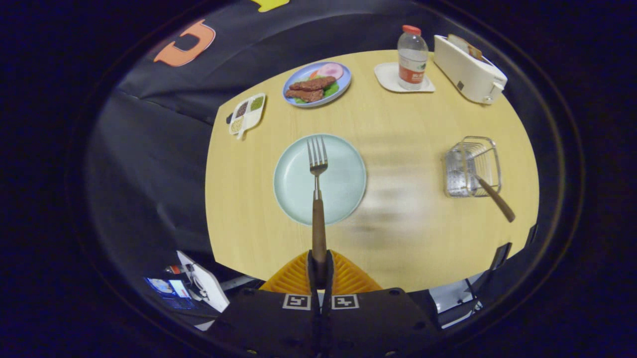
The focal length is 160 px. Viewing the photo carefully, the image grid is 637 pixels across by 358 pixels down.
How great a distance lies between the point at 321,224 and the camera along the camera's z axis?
14.3cm

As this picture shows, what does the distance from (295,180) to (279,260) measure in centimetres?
24.4

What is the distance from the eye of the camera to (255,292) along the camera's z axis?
0.060 metres

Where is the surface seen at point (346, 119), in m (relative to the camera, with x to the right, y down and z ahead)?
(0.054, -0.167, 0.345)

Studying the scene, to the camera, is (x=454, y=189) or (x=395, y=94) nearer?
(x=454, y=189)

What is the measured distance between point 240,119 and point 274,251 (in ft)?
1.613

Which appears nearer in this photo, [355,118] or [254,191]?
[355,118]

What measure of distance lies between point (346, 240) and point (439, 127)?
0.349 metres

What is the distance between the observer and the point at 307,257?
4.55 inches

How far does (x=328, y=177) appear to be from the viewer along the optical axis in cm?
33.3

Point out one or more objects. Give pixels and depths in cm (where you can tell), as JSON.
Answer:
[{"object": "clear bottle", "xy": [412, 58]}, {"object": "round pale-green plate", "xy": [343, 181], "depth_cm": 32.0}, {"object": "white toaster", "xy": [469, 68]}, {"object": "steel fork", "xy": [317, 191]}, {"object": "small divided white dish", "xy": [247, 114], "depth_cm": 44.5}, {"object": "wire cutlery holder", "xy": [471, 166]}]

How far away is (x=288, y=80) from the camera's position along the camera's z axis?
393mm

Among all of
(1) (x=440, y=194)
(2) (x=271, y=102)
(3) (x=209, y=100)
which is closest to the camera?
(1) (x=440, y=194)

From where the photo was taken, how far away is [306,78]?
387mm

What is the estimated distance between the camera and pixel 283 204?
1.136 feet

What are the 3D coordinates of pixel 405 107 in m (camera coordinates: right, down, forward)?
(0.191, -0.198, 0.297)

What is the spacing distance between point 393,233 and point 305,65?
649 millimetres

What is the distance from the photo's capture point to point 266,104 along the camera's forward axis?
45.0 cm
